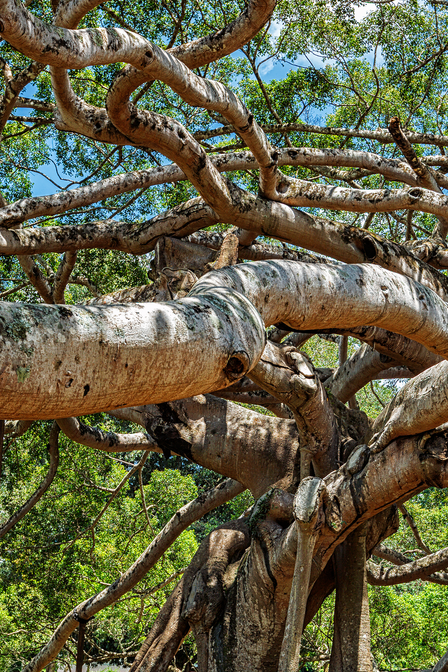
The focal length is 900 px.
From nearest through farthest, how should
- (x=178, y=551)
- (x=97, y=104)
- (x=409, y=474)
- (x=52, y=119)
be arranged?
(x=409, y=474), (x=52, y=119), (x=97, y=104), (x=178, y=551)

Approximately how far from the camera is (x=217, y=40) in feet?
18.4

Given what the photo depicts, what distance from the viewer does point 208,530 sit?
20400mm

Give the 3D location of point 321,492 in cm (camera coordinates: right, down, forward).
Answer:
(73, 116, 662)

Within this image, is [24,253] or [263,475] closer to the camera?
[24,253]

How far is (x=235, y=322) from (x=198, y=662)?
6353 mm

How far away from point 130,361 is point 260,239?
403 inches

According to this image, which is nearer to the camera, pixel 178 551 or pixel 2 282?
pixel 2 282

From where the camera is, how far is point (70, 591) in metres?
12.4

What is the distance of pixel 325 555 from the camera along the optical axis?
710cm

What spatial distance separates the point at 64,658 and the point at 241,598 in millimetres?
9032

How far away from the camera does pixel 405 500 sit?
765cm

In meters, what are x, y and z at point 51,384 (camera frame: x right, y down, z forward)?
(-0.46, 0.13, 2.45)

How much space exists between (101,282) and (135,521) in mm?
4522

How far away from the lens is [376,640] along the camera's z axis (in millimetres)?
16479

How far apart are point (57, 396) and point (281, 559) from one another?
17.3 ft

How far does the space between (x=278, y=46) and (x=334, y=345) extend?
9877 mm

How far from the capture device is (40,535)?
1304 cm

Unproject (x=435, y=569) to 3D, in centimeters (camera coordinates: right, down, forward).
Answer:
(237, 260, 978)

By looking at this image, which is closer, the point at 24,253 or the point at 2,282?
the point at 24,253

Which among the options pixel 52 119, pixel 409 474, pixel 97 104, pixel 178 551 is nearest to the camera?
pixel 409 474

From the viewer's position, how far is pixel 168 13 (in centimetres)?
992

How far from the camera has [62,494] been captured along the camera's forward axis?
45.7 feet
